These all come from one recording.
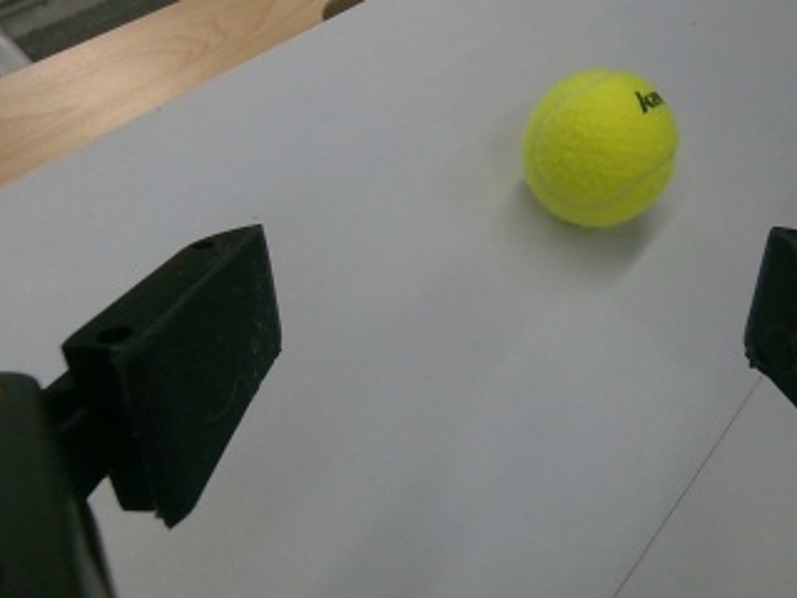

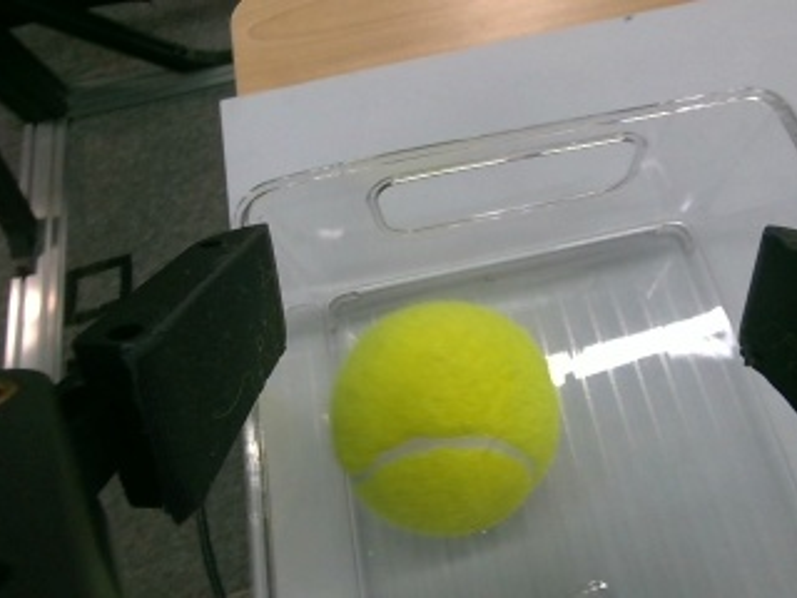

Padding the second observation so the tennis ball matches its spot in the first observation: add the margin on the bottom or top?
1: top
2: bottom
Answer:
2: bottom
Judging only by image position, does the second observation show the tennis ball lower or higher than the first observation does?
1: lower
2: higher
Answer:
1: lower
